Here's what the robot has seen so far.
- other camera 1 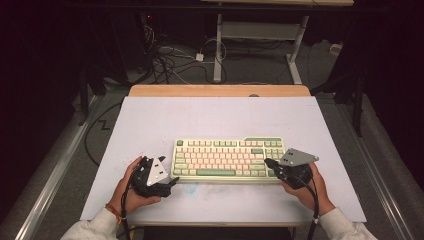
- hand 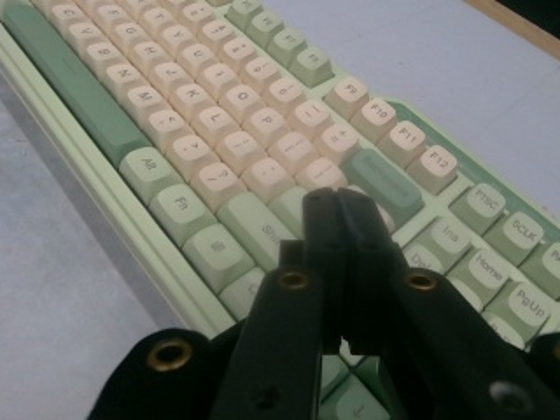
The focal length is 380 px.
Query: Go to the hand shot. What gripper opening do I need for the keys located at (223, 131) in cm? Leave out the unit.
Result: 1.6
